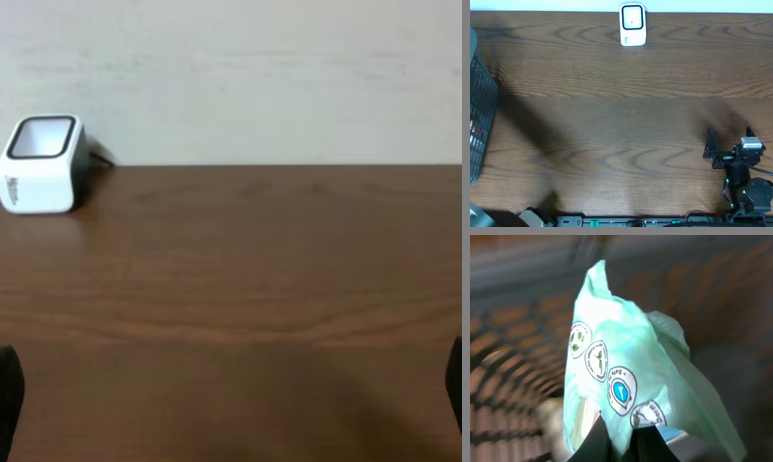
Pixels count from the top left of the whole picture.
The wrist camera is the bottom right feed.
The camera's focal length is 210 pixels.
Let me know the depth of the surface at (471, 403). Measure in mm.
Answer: around 195 millimeters
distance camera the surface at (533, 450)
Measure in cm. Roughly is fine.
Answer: around 29 centimeters
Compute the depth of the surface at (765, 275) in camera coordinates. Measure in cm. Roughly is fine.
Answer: around 23 centimeters
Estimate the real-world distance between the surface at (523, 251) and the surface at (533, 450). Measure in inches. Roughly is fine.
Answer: around 10 inches
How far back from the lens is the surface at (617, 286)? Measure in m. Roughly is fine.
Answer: around 0.18 meters
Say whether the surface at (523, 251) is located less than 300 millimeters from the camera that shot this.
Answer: yes
